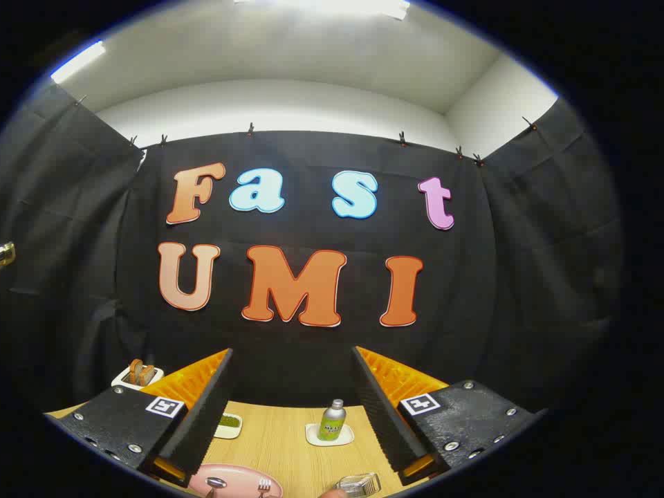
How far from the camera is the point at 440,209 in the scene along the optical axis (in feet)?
3.22

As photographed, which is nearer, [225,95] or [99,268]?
[99,268]

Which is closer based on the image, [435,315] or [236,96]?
[435,315]

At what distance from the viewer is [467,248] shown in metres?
0.94

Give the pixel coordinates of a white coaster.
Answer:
(315, 436)

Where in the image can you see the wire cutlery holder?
(361, 483)

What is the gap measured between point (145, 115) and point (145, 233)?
1439mm

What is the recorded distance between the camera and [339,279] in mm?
845

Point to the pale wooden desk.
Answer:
[288, 443]

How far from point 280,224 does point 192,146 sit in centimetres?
76.4

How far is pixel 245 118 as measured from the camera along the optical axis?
3.673 feet

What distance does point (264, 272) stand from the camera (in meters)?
0.81

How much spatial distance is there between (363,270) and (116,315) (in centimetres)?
114.8

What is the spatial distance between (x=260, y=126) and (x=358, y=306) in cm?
122.2

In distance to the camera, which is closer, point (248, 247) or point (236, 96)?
point (248, 247)

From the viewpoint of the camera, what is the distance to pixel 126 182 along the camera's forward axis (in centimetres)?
80.0

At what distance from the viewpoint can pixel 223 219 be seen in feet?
2.81

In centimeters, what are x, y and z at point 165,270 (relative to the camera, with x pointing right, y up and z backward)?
(-70.0, -9.8, -77.1)

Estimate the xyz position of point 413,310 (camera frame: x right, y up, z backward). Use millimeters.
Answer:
(340, -281, -855)

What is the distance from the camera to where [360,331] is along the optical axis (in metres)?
0.81

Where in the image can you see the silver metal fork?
[264, 485]

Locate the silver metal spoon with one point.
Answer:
(215, 483)
